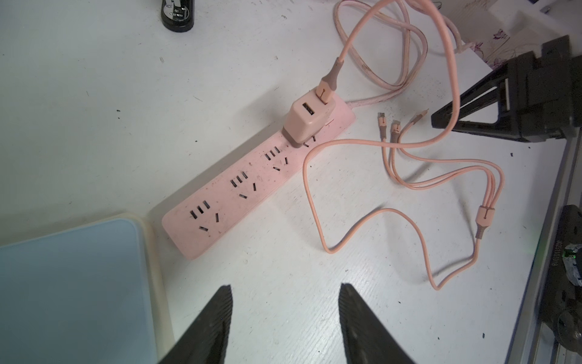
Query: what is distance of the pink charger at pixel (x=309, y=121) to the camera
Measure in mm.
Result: 176
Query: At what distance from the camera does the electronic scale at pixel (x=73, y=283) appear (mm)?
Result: 139
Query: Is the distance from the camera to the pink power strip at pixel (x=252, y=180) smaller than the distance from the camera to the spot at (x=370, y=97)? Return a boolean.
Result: true
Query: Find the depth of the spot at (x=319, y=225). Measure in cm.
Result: 22
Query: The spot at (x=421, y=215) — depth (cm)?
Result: 26
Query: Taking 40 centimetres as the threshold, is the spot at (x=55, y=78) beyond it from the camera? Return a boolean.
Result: false
